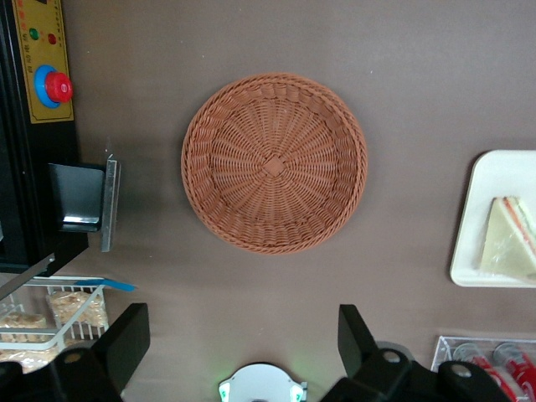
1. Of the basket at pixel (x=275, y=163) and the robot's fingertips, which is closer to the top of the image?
The basket at pixel (x=275, y=163).
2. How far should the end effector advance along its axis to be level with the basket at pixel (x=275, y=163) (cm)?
Approx. 40.2 cm.
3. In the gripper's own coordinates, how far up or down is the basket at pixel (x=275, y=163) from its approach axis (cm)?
5.7 cm up.
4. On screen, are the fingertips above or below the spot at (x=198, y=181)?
Below.
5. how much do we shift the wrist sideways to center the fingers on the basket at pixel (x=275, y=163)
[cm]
2.3 cm right.
